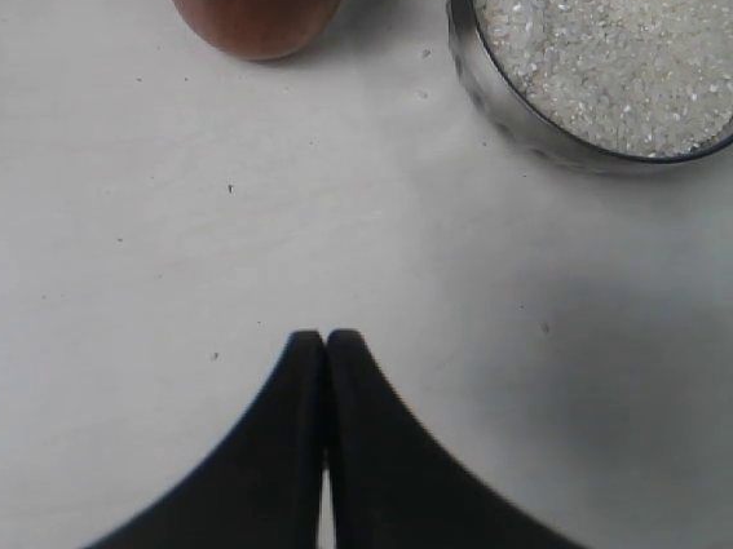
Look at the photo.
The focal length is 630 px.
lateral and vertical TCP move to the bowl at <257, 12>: left by 2 centimetres, then up by 6 centimetres
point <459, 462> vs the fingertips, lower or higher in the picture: lower
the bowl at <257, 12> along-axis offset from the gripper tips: 14 centimetres
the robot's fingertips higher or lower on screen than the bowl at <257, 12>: lower
